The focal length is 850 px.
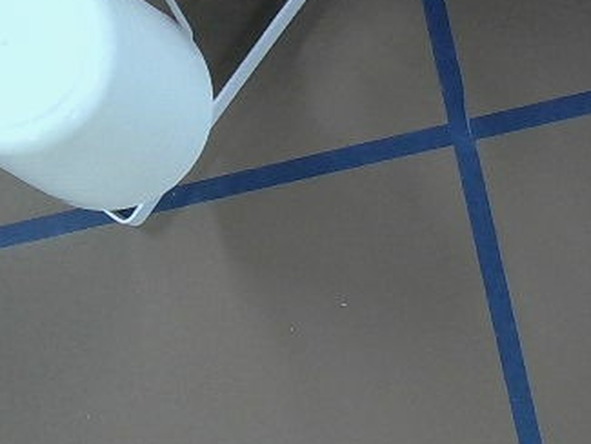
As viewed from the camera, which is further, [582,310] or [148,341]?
[148,341]

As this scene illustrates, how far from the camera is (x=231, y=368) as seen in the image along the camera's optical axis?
0.378 metres

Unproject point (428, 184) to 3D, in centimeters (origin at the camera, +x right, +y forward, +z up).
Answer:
(5.9, 37.3, 1.6)

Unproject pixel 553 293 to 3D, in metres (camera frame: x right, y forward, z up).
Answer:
(0.113, 0.361, -0.031)

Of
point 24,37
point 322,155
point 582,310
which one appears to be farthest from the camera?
point 322,155

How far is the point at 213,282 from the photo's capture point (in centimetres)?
38.3

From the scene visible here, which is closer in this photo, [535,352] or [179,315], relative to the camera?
[535,352]

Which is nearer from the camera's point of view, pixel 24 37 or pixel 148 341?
pixel 24 37

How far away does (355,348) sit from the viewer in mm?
371

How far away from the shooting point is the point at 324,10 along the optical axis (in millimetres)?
388

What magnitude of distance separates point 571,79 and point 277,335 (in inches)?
6.76

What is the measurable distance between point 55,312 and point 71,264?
23mm

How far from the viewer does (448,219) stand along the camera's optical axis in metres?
0.371

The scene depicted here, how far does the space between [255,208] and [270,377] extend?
0.249 ft

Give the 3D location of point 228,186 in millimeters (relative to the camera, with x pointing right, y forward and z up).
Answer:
(-30, 387, 16)

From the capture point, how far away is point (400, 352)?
368mm

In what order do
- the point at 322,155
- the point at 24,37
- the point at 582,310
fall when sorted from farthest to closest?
the point at 322,155 → the point at 582,310 → the point at 24,37

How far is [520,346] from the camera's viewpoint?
36.0 centimetres

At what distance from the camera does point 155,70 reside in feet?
0.848

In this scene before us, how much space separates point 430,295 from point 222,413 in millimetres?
107

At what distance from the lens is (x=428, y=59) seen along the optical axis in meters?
0.379

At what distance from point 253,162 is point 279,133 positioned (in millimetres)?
17
